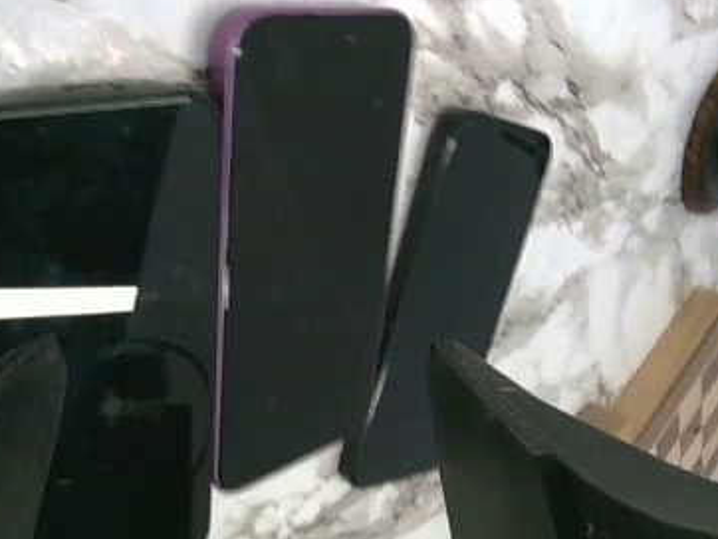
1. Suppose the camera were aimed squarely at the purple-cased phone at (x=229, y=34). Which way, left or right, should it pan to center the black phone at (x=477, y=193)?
right
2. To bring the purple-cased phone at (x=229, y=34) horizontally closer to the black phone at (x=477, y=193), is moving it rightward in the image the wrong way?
no
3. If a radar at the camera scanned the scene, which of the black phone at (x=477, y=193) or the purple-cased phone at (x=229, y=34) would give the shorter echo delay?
the purple-cased phone
